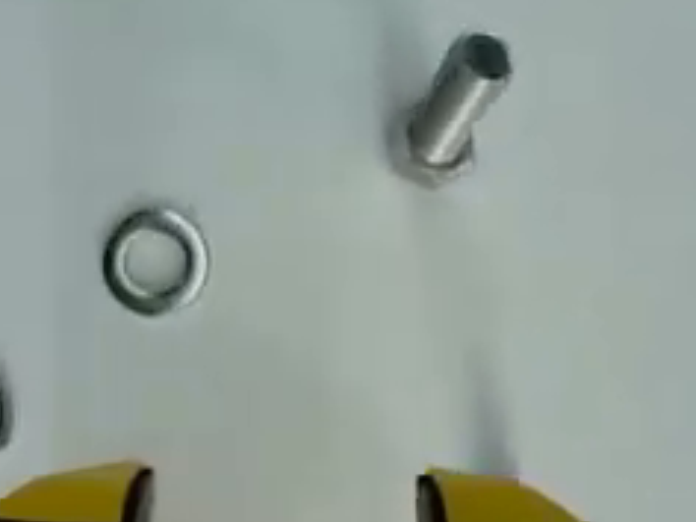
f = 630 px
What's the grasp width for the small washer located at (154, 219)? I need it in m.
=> 0.034 meters
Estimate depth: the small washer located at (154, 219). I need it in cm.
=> 20.8 centimeters
